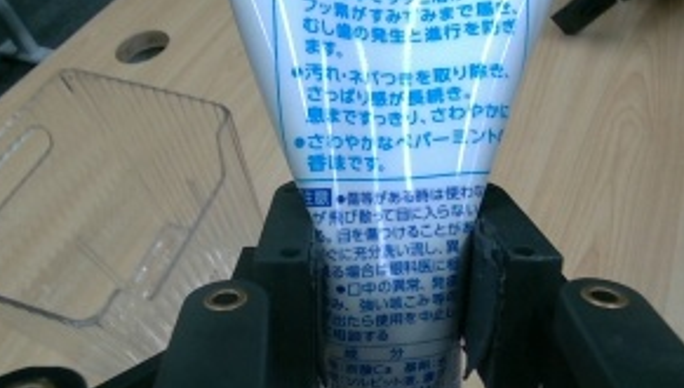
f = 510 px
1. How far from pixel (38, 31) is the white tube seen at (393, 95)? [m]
2.078
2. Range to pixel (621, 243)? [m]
0.277
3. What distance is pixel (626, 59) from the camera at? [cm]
36.9
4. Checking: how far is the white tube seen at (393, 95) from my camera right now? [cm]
8.5
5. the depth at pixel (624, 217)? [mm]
287
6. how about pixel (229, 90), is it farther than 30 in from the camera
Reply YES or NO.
NO
